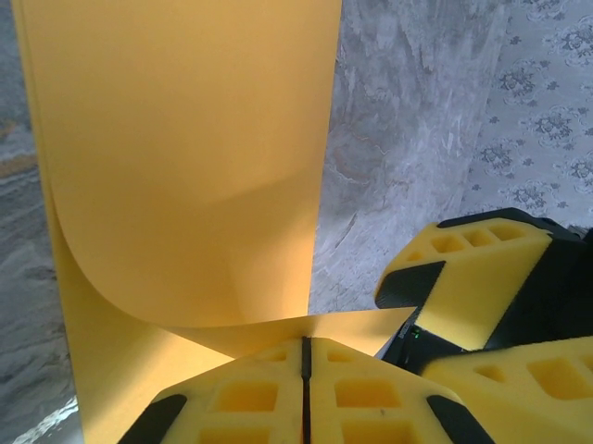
Operator: Who's closer to the camera, the sheet near [185, 158] or the spot at [419, 15]?
Robot: sheet near [185, 158]
Operator: Which is closer to the camera if you compare the spot at [298, 300] and the spot at [120, 97]?
Robot: spot at [120, 97]
Operator: How long would a straight line from the spot at [419, 15] to the spot at [298, 300] be in millimetres? Leave out the unit.
Robot: 157
Operator: Check if the spot at [229, 56] is closer to camera than the spot at [301, 274]. Yes or no?
Robot: yes
Operator: What depth would a depth sensor at the camera report for the spot at [576, 320] in millimetres? Leave out the unit.
Robot: 135
Operator: The spot at [425, 113] — depth in millimetres? Leave out the unit.
Robot: 252
Operator: Please compute the straight-line distance between the sheet near [185, 158] and the spot at [229, 56]. Report lengths in millimetres. Leave out the unit.
Robot: 26
